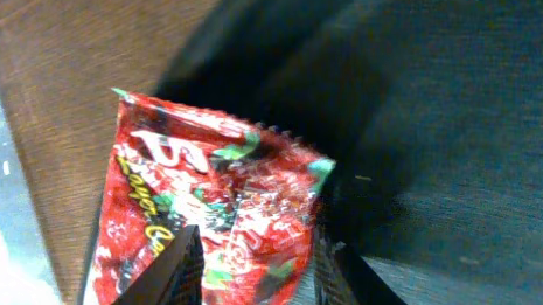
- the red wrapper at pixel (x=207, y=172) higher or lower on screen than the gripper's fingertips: higher
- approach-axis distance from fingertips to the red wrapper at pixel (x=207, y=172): 0.9 centimeters
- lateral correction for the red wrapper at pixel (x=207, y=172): left
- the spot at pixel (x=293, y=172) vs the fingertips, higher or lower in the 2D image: higher
